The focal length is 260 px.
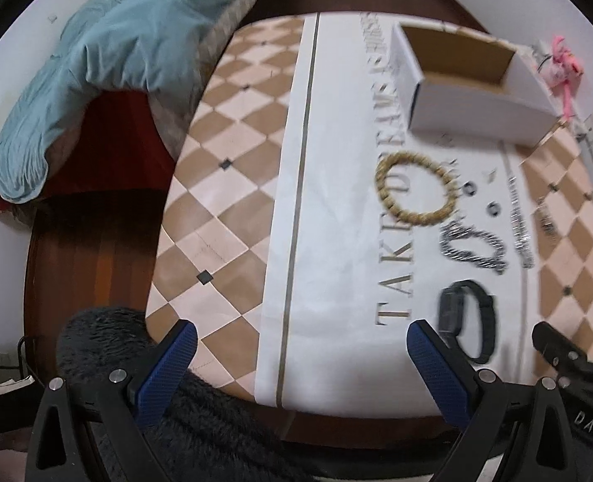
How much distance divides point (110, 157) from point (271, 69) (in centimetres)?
45.3

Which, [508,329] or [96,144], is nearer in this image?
[508,329]

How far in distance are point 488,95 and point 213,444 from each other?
0.37 m

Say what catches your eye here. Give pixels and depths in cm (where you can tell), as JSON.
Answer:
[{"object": "black watch", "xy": [471, 318], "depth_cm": 17.5}, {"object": "table", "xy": [232, 197], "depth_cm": 24.7}, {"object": "silver chain bracelet", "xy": [471, 247]}, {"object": "open white box", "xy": [477, 106], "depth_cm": 17.0}, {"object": "beaded bracelet", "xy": [417, 189]}]

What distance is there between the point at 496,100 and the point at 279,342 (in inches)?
11.64

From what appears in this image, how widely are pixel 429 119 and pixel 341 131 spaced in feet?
0.30

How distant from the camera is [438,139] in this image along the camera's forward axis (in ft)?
0.73

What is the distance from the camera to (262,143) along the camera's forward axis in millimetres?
258

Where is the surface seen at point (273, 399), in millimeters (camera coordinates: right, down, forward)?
(-20, 137, 191)

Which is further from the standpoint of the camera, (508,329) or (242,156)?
(242,156)

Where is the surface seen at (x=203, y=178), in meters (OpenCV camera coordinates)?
(-0.101, -0.069, 0.261)

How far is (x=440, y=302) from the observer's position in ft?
0.60

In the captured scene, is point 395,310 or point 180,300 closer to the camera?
point 395,310

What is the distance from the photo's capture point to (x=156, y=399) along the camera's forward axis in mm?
65

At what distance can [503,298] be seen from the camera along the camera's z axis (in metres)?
0.17

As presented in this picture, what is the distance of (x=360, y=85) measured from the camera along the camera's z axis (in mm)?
258

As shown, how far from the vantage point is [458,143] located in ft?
0.71

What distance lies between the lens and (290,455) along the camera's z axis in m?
0.18
